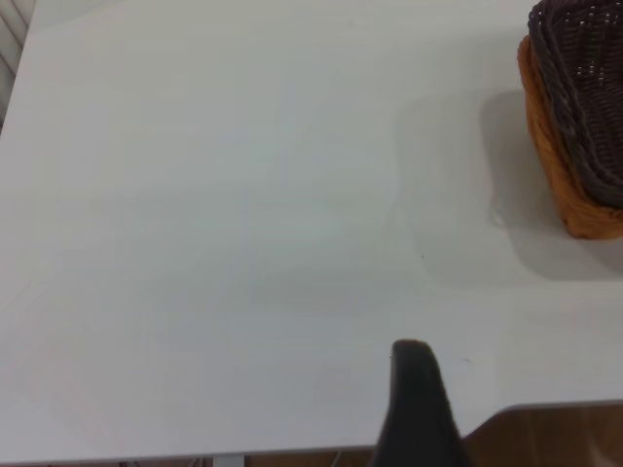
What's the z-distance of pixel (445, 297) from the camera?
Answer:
Pixel (445, 297) sits about 50.1 centimetres away.
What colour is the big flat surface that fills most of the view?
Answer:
White or very pale grey
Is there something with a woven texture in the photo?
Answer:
Yes, there is a woven, basket-like item at the right edge.
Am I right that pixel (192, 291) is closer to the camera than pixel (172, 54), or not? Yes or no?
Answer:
yes
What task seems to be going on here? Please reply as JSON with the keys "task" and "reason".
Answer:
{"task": "unclear", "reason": "Nothing is visibly being held or moved; there is a mostly bare surface with woven items at one edge."}
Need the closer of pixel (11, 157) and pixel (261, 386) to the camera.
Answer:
It looks like pixel (261, 386) is nearer.
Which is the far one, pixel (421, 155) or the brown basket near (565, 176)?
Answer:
That's pixel (421, 155).
